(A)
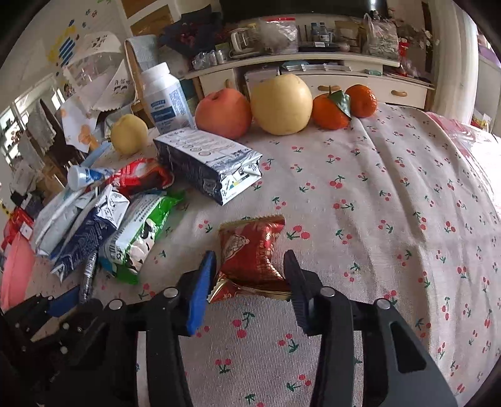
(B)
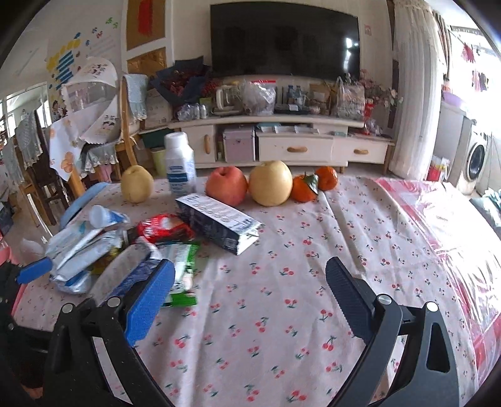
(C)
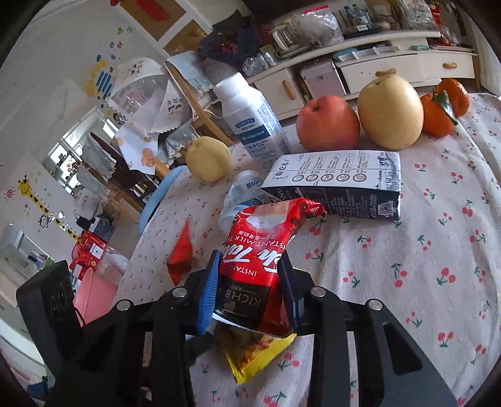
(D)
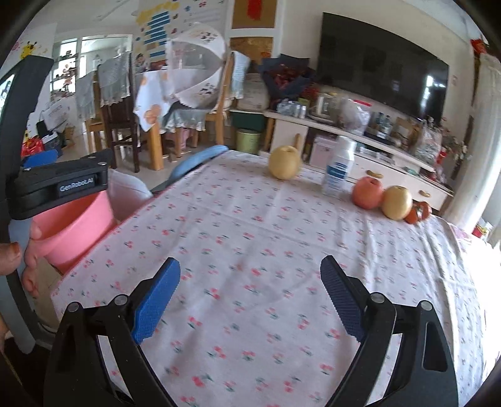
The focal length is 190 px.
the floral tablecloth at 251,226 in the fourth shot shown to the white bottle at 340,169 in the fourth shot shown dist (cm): 22.5
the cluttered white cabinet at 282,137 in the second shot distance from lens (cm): 127.5
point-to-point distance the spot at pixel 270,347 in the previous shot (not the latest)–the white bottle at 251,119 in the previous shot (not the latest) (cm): 22.2
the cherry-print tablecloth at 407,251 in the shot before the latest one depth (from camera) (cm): 10.7
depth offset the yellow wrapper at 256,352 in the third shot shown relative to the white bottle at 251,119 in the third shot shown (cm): -9.9
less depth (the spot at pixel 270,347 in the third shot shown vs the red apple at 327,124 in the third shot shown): spot at pixel 270,347 in the third shot shown
